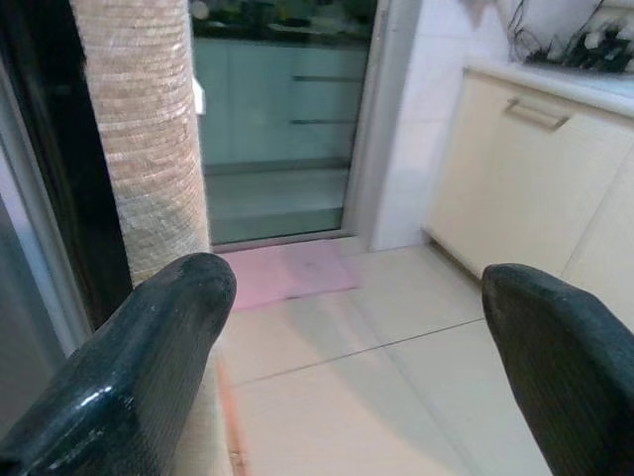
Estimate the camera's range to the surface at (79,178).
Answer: 9.4 cm
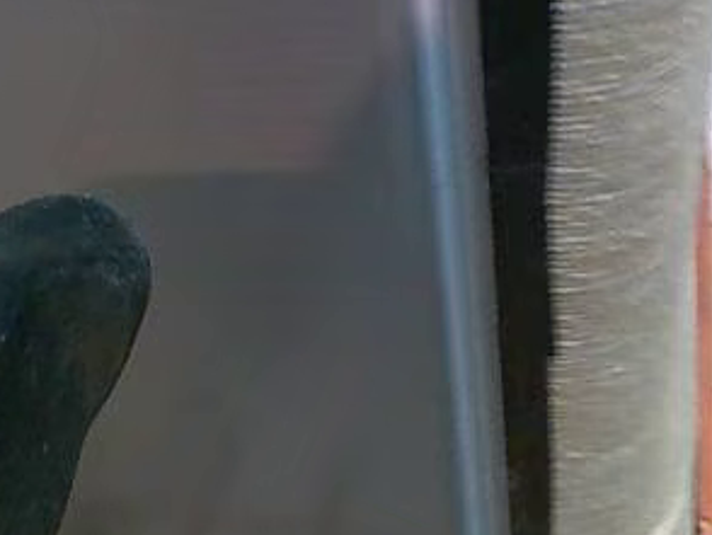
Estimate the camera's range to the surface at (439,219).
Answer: 18.2 cm
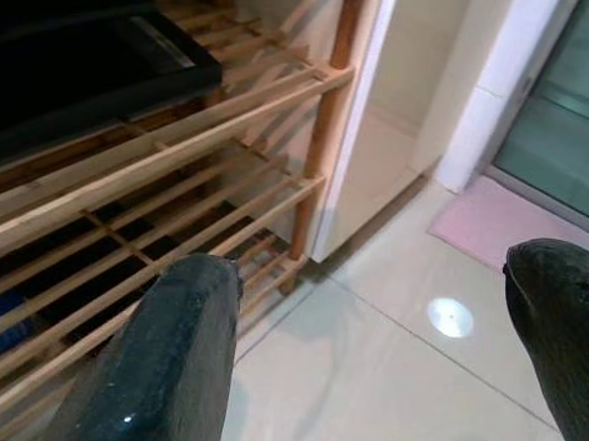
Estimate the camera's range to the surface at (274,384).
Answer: 84.2 cm
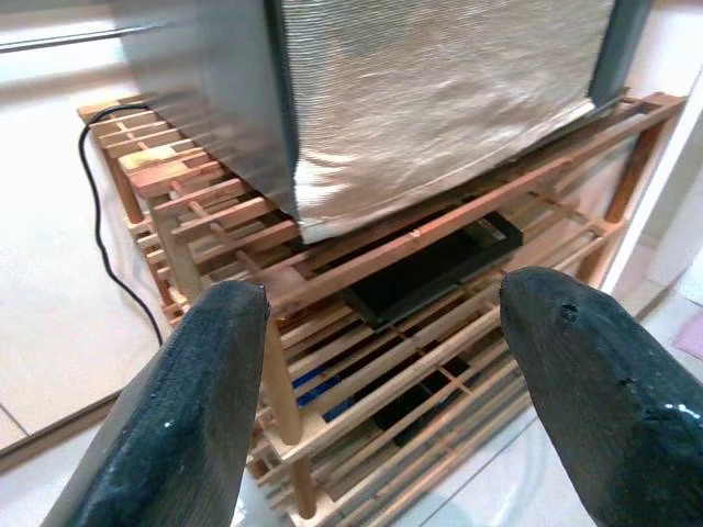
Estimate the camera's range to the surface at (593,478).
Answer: 7.1 cm
